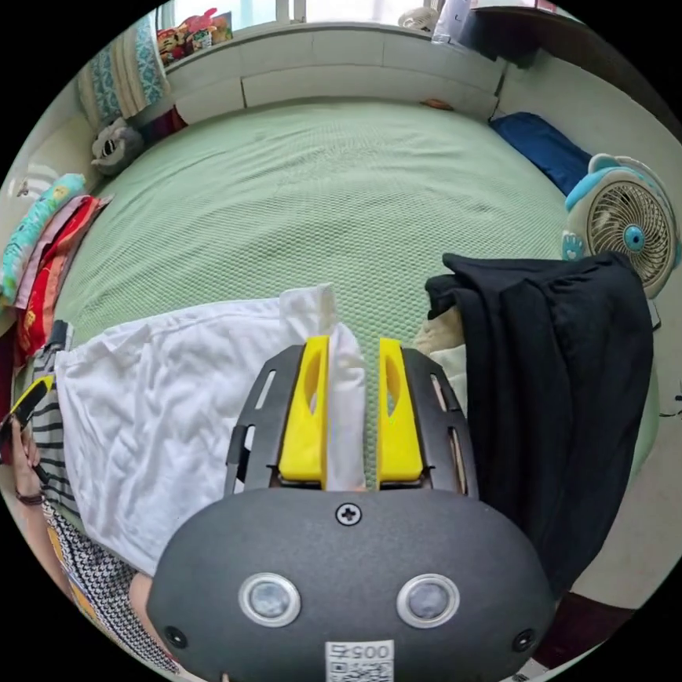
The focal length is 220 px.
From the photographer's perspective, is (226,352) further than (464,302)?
Yes

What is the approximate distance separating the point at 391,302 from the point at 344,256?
82 millimetres

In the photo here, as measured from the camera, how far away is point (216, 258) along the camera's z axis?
255 mm

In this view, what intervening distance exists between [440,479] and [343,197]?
0.35 metres

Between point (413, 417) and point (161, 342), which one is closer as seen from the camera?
point (413, 417)

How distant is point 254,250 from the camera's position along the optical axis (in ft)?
0.84

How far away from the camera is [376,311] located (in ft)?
0.71

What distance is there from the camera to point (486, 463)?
9.0 cm

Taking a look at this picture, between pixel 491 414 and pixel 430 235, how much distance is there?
244mm

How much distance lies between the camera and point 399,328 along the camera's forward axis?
8.24 inches

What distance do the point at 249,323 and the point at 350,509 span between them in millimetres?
201

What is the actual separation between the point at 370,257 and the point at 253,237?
0.16 m

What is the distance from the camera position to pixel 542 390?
0.08 meters

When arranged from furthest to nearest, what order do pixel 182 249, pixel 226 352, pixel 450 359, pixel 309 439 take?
pixel 182 249, pixel 226 352, pixel 450 359, pixel 309 439

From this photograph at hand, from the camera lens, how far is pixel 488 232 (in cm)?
26.3

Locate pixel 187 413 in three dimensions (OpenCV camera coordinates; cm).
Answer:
(-16.3, 7.4, 19.3)

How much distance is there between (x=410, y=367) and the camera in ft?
0.30

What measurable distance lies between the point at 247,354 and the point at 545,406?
23.2 centimetres

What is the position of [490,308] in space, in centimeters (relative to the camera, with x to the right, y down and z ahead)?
(8.1, -1.8, 10.1)

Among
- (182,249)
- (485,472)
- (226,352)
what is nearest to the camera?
(485,472)

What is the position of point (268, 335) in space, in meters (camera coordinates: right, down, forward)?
(-0.071, -0.006, 0.206)

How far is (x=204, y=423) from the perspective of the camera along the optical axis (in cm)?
19.0

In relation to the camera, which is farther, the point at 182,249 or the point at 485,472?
the point at 182,249
